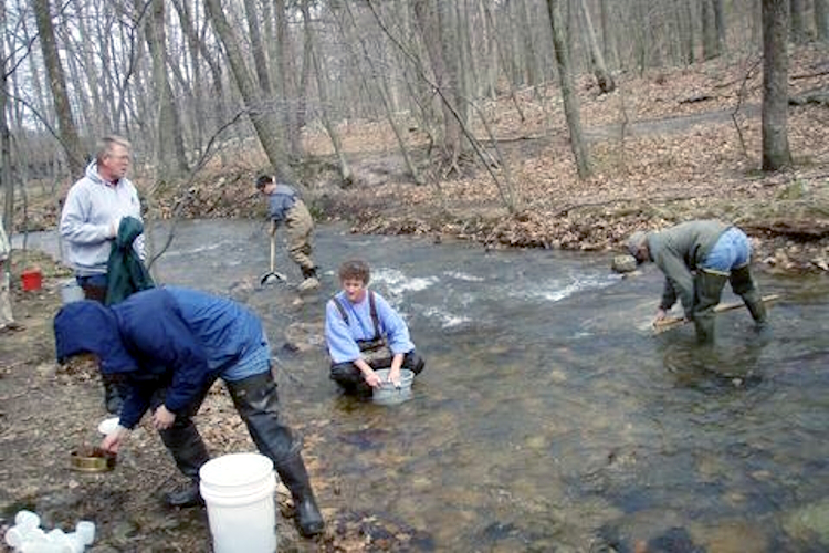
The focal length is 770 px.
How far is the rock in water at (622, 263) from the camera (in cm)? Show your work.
Edges: (610, 264), (637, 264)
Actual size ≈ 35.7 cm
Size in the image = 637 - 610 = 27 px
Distance from the camera = focal length * actual size / size in the image = 770 * 35.7 / 27 = 1018.1 cm
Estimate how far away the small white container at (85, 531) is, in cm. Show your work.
Edges: (85, 520), (85, 545)
Actual size ≈ 13.4 cm
Size in the image = 545 - 520 = 25 px
Distance from the camera = focal length * actual size / size in the image = 770 * 13.4 / 25 = 412.7 cm
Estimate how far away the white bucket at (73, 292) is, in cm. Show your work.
Edges: (68, 278), (73, 301)
Actual size ≈ 25.7 cm
Size in the image = sqrt((73 - 68)^2 + (301 - 278)^2) = 24 px
Distance from the camera = focal length * actual size / size in the image = 770 * 25.7 / 24 = 824.5 cm
